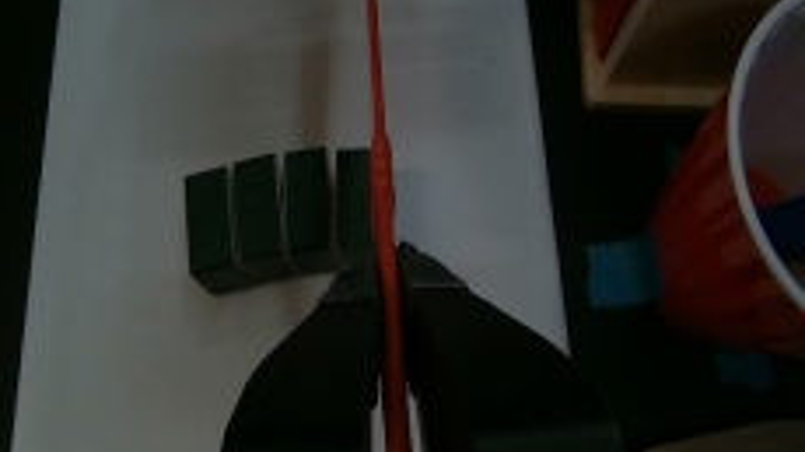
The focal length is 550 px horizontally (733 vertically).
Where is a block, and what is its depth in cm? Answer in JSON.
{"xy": [306, 173], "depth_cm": 26.2}
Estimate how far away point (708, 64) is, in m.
0.284
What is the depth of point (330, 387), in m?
0.082
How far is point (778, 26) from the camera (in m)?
0.198
